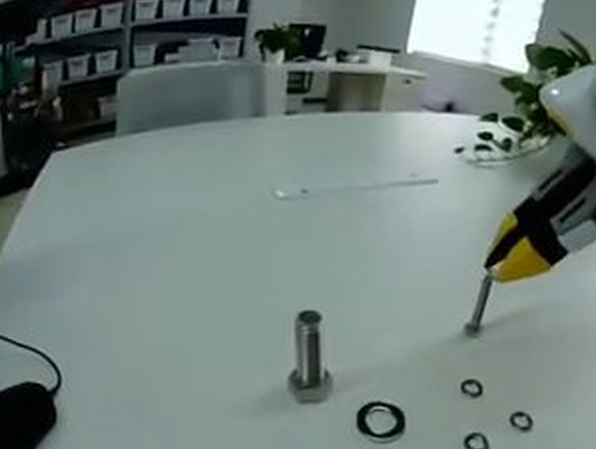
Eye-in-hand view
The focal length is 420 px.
So how far away from us is the small bolt @ (x=479, y=306) in this picture? -> 0.339 meters.
Is the distance from the camera to the white worktop @ (x=170, y=252) greater than the distance to the large bolt @ (x=307, y=354)? Answer yes or no. -> Yes.
Going by depth from the camera, is the surface at (x=188, y=182) the nearer one relative to the surface at (x=264, y=24)? Answer yes or no. -> Yes.
What is the depth value of the surface at (x=409, y=338)? -> 0.354 meters.
Please report the distance between the lens and the surface at (x=545, y=104). -> 0.250 meters.
